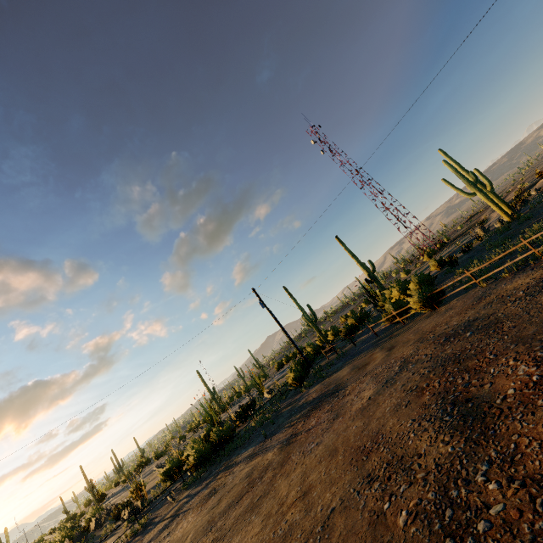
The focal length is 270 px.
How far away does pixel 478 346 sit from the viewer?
6.65 metres

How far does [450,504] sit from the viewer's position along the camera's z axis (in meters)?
3.40

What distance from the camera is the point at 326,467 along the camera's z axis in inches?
256

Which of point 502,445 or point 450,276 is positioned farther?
point 450,276

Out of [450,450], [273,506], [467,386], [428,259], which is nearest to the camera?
[450,450]

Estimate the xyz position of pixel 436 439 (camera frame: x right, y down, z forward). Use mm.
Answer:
(2766, 2823, 4551)

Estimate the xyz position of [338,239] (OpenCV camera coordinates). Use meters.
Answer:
(7.43, -3.55, 30.30)

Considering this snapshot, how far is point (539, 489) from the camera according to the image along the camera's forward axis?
9.38 feet

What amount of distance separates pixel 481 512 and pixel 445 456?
1.09m

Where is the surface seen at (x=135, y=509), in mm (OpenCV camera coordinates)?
(-8958, 15655, 17859)

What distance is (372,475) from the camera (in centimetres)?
501

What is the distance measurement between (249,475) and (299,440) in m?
2.48

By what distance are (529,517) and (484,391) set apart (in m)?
2.54

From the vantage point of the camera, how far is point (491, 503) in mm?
3062

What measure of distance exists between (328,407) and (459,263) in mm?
19045

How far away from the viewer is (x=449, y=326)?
32.9ft

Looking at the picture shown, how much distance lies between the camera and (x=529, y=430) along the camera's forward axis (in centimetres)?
353

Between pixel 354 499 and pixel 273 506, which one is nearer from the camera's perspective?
pixel 354 499

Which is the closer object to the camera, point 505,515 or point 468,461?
point 505,515

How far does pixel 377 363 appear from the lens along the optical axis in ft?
39.6

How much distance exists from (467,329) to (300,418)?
7971mm

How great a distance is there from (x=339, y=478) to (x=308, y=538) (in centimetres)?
130

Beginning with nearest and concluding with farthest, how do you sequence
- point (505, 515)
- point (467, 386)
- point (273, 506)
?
point (505, 515) → point (467, 386) → point (273, 506)
